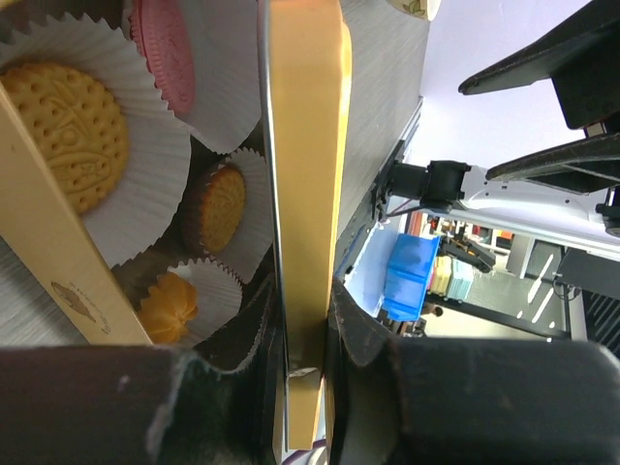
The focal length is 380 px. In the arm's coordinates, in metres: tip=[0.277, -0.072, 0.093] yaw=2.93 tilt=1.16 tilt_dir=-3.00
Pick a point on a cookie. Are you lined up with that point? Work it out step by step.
Cookie: at (72, 116)
Spot straight below the gripper: (152, 237)
Error right in the image ≈ -0.019 m
Error up in the image ≈ 0.058 m
Image right, in the arm's axes = (cos(yaw), sin(yaw)) = (cos(2.93), sin(2.93)) = (-0.978, 0.210)
Image up, in the arm's axes = (-sin(yaw), cos(yaw)) = (-0.210, -0.978)
Move = error right × image right + error up × image up = -0.019 × (-0.978, 0.210) + 0.058 × (-0.210, -0.978) = (0.006, -0.061) m
New position = tip + move = (0.277, -0.072) + (0.006, -0.061) = (0.283, -0.133) m
Distance to move = √(0.006² + (-0.061)²) = 0.061 m
Lined up (within 0.02 m)? 0.061 ≥ 0.02, so no
